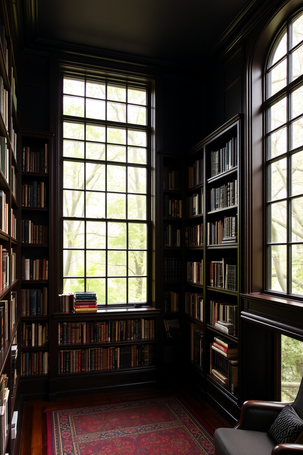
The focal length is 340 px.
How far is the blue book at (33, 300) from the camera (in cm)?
380.1
